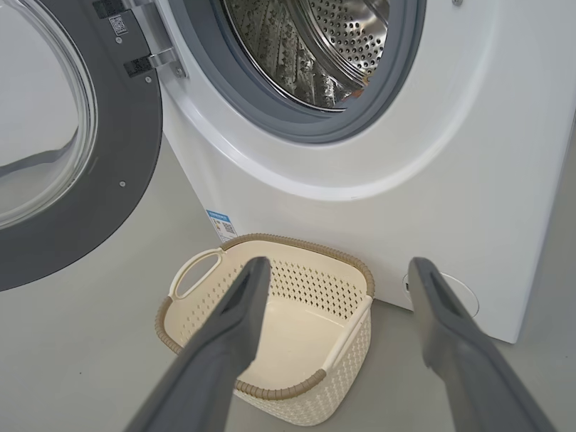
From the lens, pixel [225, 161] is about fifty-seven centimetres away.
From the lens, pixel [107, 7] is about forty-four centimetres away.
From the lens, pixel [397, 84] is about thirty-four centimetres away.
